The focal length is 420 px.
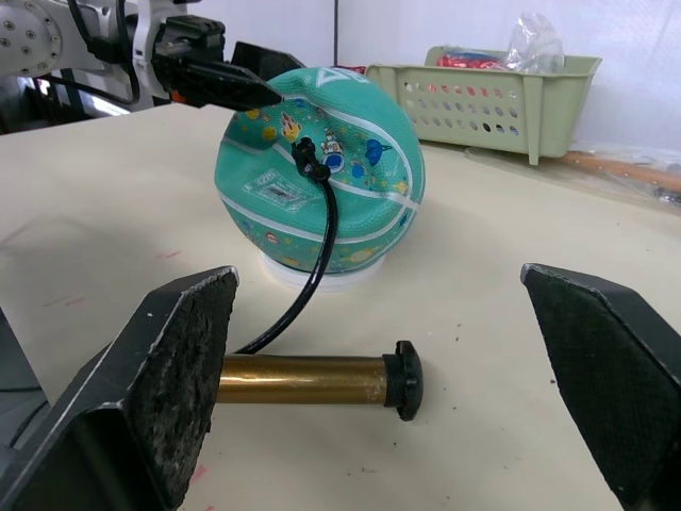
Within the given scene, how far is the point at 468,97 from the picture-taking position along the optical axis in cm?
56.1

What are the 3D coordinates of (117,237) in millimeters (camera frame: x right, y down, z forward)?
(-223, -16, 414)

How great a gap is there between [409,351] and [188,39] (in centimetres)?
26.4

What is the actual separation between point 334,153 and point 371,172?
0.122 ft

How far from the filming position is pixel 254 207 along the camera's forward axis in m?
0.314

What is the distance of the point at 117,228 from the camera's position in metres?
0.427

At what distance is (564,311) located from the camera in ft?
0.278

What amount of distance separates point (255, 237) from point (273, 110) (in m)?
0.106

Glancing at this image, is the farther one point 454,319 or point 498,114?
point 498,114

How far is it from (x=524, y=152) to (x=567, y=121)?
0.204 feet

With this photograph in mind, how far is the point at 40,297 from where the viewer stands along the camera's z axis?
0.337 metres

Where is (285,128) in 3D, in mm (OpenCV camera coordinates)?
(-46, -103, 342)

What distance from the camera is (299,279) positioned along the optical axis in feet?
1.155

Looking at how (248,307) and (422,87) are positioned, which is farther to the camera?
(422,87)

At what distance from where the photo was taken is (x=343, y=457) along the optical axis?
9.12 inches

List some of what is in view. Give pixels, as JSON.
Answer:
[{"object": "small white ring", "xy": [353, 277]}]

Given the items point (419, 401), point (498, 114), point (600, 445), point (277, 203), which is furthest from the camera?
point (498, 114)

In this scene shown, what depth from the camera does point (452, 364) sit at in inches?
11.16
